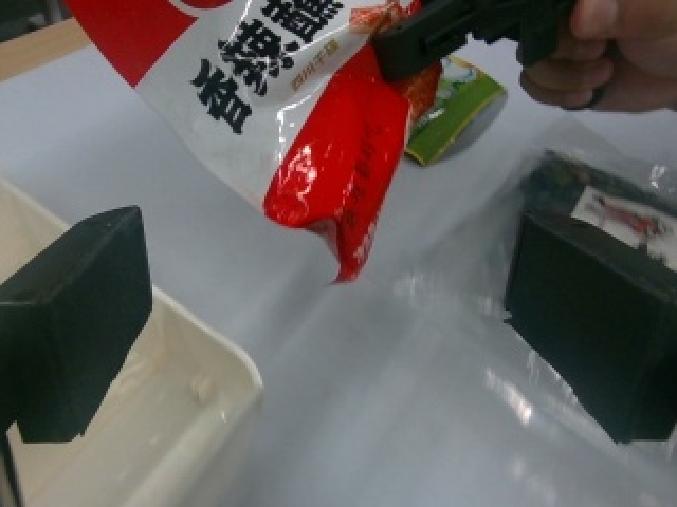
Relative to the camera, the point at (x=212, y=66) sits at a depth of 18.3 cm.
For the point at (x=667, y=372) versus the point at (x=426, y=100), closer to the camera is the point at (x=667, y=372).
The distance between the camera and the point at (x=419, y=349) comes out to 23.9 cm.
